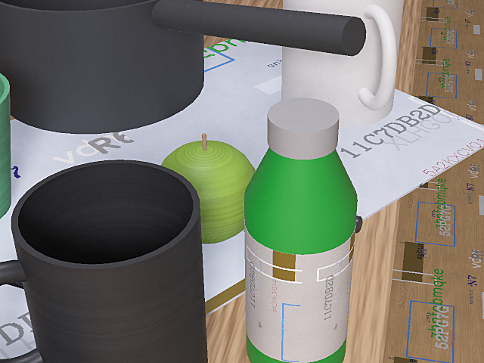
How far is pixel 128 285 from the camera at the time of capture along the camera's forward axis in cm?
32.6

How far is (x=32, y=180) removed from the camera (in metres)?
0.543

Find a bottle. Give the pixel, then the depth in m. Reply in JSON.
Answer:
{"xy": [299, 239], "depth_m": 0.343}

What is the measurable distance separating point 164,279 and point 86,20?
10.47 inches

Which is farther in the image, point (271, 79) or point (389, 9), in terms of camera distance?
point (271, 79)

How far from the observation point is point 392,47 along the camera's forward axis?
1.733 feet

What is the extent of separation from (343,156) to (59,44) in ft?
0.690

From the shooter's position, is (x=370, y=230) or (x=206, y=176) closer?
(x=206, y=176)

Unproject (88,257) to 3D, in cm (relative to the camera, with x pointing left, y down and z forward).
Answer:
(7.7, 3.8, 40.9)

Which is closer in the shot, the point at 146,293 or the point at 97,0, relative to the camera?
the point at 146,293

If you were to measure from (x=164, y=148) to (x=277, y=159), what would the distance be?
9.66 inches

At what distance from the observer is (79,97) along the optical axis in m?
0.576

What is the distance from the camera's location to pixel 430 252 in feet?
6.426

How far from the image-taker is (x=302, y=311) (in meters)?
0.365

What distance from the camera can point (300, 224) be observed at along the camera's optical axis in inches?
13.38

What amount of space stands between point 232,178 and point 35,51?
0.197 meters

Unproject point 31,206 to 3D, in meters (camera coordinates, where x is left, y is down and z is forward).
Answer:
(0.095, 0.011, 0.365)

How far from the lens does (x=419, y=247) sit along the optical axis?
1974 millimetres
